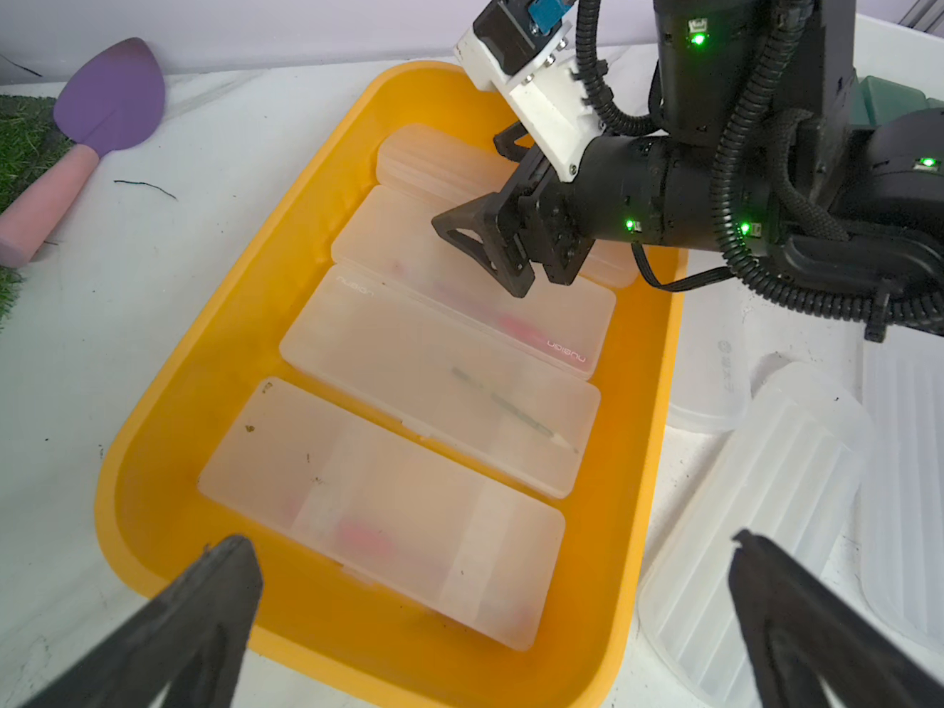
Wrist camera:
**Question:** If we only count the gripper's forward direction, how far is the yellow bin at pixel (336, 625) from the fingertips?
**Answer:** 0.069 m from the fingertips.

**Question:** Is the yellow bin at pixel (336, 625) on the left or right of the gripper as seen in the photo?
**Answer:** It's left for the yellow bin at pixel (336, 625).

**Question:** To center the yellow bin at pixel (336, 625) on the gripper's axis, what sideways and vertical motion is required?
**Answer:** It's 0.076 m left and 0.138 m down.

